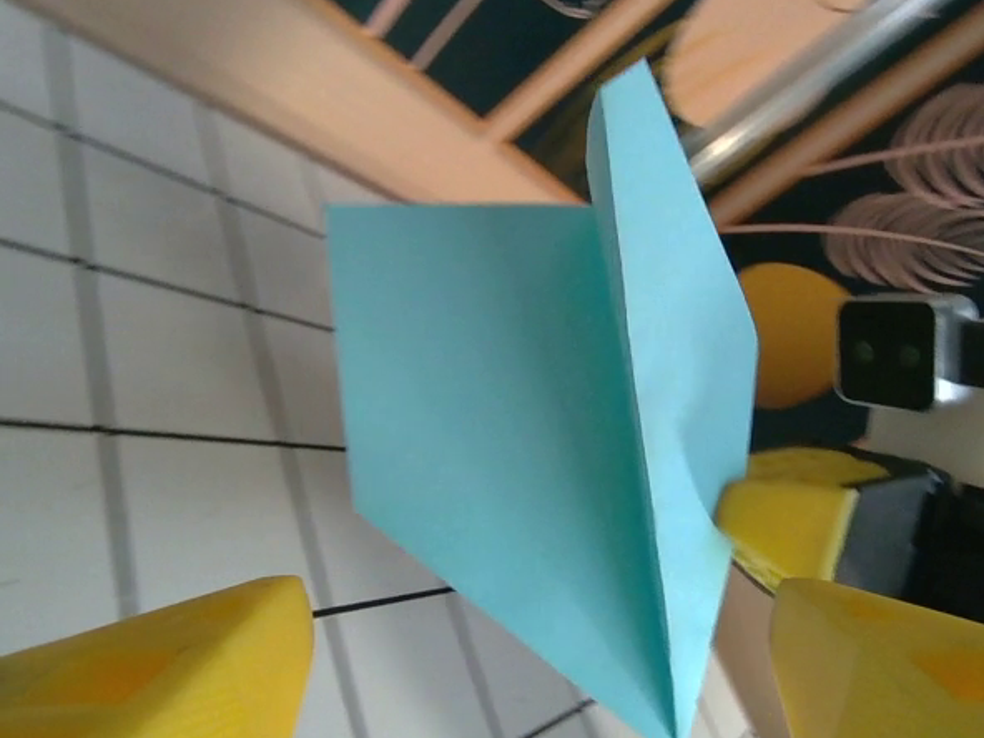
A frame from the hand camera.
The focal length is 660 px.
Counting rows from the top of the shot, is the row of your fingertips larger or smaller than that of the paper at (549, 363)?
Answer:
The row number is larger for the fingertips.
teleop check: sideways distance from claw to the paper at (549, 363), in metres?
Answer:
Maybe 0.004 m to the right.
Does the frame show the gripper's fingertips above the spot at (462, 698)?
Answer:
Yes.
